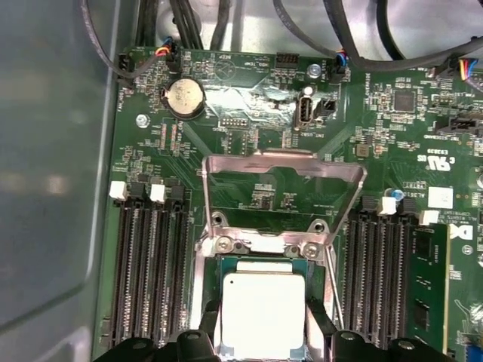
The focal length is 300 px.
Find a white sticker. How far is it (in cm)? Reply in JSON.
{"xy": [440, 196], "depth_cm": 16.4}
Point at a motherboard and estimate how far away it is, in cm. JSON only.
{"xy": [408, 244], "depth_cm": 15.8}
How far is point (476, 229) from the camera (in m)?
0.16
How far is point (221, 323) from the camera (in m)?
0.14
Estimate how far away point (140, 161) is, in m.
0.17
